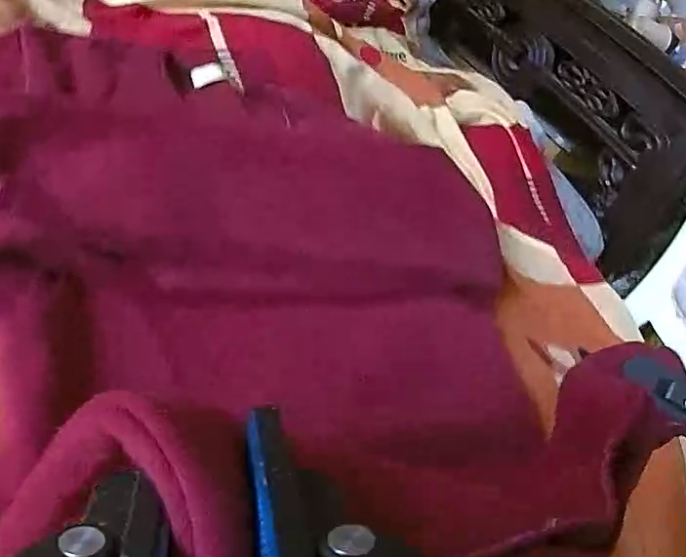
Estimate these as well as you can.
Find the maroon knit garment and give the pixel. column 239, row 245
